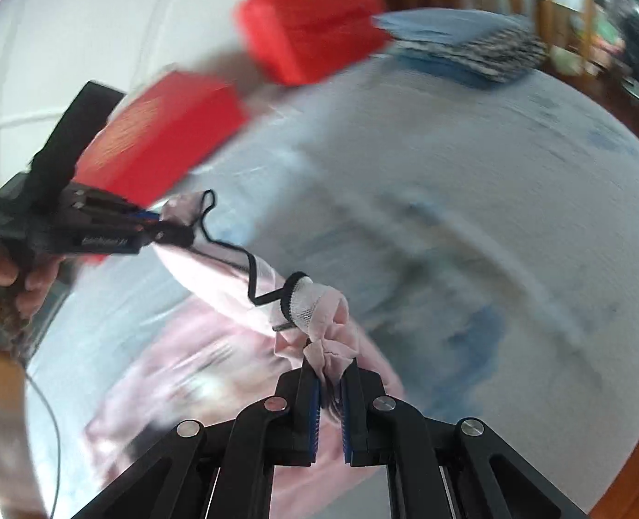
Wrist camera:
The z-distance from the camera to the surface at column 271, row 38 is 43.0 cm.
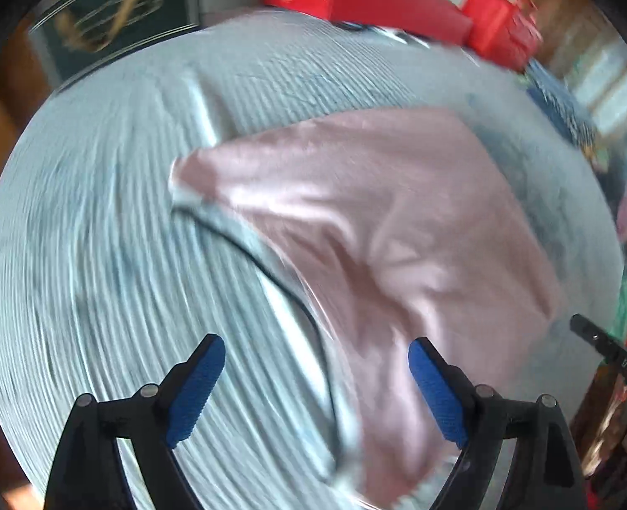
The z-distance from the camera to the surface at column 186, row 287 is 17.3 cm.
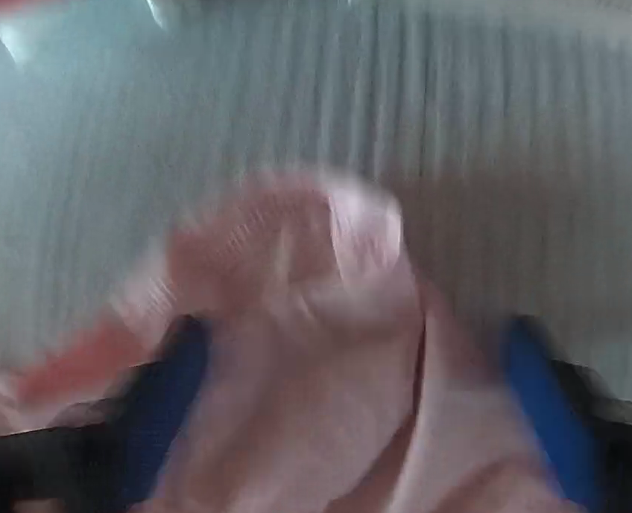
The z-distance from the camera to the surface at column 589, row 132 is 13.6 cm.
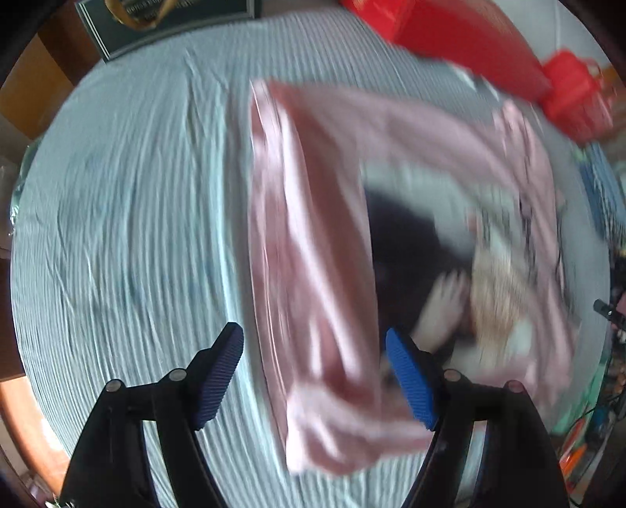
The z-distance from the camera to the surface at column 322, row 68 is 22.9 cm.
